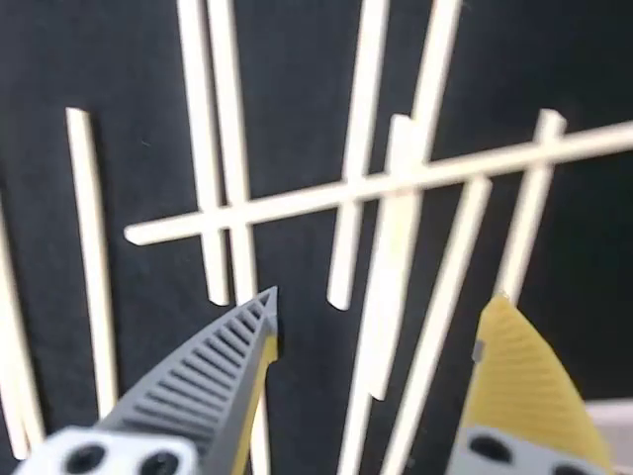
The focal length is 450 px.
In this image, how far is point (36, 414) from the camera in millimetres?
176

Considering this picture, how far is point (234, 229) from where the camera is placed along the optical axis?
156 mm

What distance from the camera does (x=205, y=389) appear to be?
0.309 ft

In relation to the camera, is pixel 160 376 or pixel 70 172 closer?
pixel 160 376

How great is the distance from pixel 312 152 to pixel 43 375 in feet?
0.435

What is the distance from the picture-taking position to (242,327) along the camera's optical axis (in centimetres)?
11.7

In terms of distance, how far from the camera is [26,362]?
0.171 meters

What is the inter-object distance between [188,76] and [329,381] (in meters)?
0.118

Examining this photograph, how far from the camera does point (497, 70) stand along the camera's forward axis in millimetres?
144

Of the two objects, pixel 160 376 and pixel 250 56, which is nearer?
pixel 160 376

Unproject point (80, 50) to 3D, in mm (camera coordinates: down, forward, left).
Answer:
(-58, 145, 72)

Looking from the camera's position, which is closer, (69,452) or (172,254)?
(69,452)

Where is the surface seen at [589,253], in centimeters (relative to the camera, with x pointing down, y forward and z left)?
(0.8, 15.7, -9.9)

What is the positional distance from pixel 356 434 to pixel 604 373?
95 millimetres

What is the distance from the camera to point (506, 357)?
104 millimetres

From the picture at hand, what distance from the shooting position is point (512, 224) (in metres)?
0.154

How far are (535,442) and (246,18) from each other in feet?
0.441
